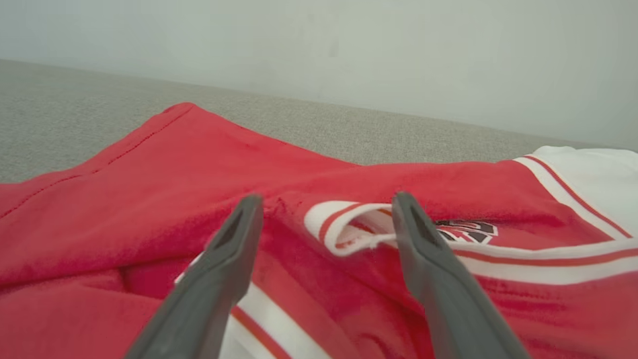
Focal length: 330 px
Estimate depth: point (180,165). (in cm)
Around 21.5 centimetres.

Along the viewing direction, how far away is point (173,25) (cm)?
About 48.7 centimetres.

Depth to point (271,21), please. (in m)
Estimated at 0.449 metres.

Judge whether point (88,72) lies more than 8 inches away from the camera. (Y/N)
Y

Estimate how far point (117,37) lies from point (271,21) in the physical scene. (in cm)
My estimate is 25.4 centimetres.

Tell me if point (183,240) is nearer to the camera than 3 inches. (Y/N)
N

